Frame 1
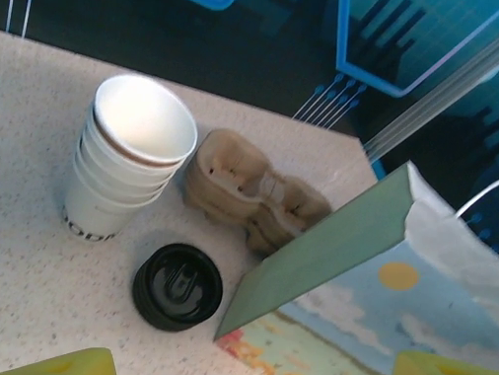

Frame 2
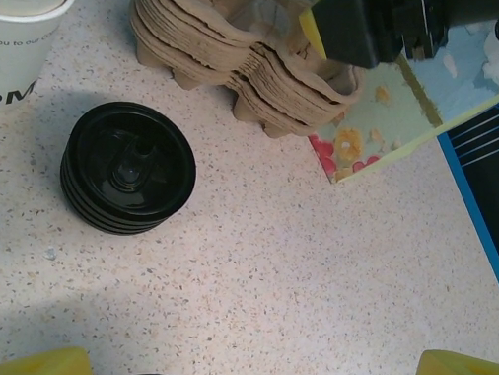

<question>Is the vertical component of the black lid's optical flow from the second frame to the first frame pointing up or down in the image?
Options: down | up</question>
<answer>down</answer>
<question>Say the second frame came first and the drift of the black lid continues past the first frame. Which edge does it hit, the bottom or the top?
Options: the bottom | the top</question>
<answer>the bottom</answer>
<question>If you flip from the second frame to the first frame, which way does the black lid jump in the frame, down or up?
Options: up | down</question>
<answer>down</answer>
